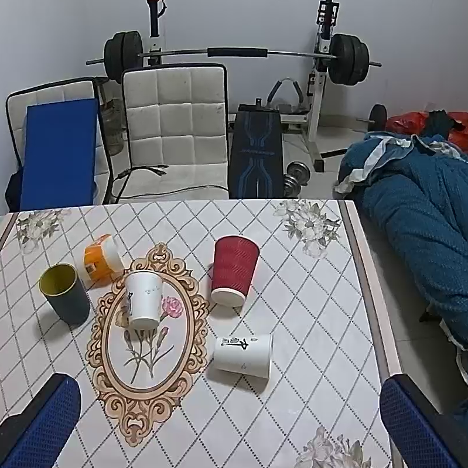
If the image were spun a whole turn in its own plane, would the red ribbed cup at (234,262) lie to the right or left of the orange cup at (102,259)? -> Right.
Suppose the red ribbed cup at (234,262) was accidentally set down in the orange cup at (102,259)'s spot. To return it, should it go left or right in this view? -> Right.
